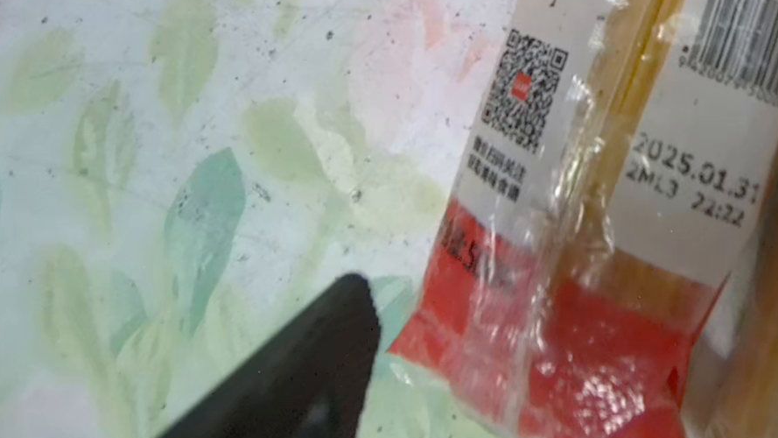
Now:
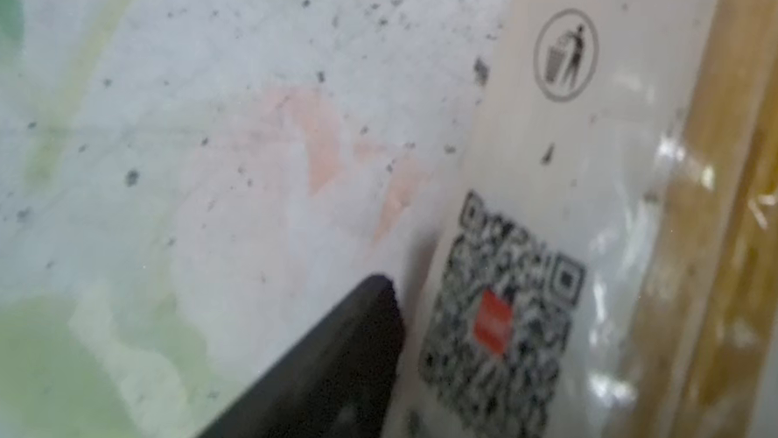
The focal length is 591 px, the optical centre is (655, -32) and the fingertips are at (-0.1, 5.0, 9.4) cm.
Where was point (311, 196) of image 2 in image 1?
[426, 51]
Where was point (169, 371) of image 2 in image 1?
[344, 145]
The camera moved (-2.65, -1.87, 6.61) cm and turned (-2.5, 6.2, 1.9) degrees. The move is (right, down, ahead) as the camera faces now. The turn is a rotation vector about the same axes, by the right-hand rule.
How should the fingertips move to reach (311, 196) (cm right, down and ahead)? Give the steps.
In image 1: (426, 51)
Lens distortion: small
Without the rotation = (426, 51) rotated by (2.5, -6.2, -1.9) degrees = (353, 37)
Parallax in y = 37 - 196 = -159 px
Pixels from centre = 37 - (-32) = 69 px
Depth = (focal length · move down - pixels from centre · move ahead) / parallax = (591 · (-1.87) - 69 · 6.61) / (-159) = (-1105.17 - 456.09) / (-159) = -1561.26 / (-159) = 9.8 cm
Right of the camera ≈ -5.7 cm
Down from the camera ≈ 3.5 cm
From the fingertips = (right, down, depth) - fingertips = (-5.7, 3.5, 9.8) - (-0.1, 5.0, 9.4) = (-5.6, -1.5, 0.4) cm
Between the fingers? no
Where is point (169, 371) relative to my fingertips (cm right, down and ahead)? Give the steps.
In image 1: (344, 145)
Lens distortion: small
Without the rotation = (344, 145) rotated by (2.5, -6.2, -1.9) degrees = (268, 140)
Parallax in y = 140 - 371 = -231 px
Pixels from centre = 140 - (-32) = 172 px
Depth = (focal length · move down - pixels from centre · move ahead) / parallax = (591 · (-1.87) - 172 · 6.61) / (-231) = (-1105.17 - 1136.92) / (-231) = -2242.09 / (-231) = 9.7 cm
Right of the camera ≈ -8.1 cm
Down from the camera ≈ 6.2 cm
From the fingertips = (right, down, depth) - fingertips = (-8.1, 6.2, 9.7) - (-0.1, 5.0, 9.4) = (-8.0, 1.2, 0.3) cm
Between the fingers? no
